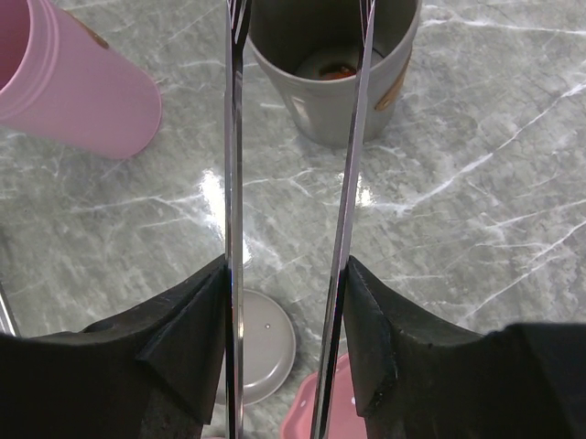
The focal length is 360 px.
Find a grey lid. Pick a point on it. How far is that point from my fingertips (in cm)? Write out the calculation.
Where the fingertips would meet: pixel (286, 262), depth ≈ 14.9 cm
Grey lid: pixel (269, 336), depth ≈ 35.8 cm
Ahead = object depth - fingertip depth = 35.8 - 14.9 = 20.9 cm
Right of the fingertips ≈ -2.5 cm
Down from the fingertips ≈ 10.0 cm
Straight-line distance = sqrt(ahead^2 + right^2 + down^2) = sqrt(20.9^2 + (-2.5)^2 + 10.0^2) = 23.3 cm
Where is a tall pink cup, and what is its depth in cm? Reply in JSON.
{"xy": [70, 91], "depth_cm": 27.5}
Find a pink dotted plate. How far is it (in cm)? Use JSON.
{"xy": [346, 425], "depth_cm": 33.3}
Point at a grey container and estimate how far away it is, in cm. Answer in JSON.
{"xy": [289, 29], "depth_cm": 28.6}
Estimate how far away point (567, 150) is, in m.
0.32
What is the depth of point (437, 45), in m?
0.34
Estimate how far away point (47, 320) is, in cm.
40.2
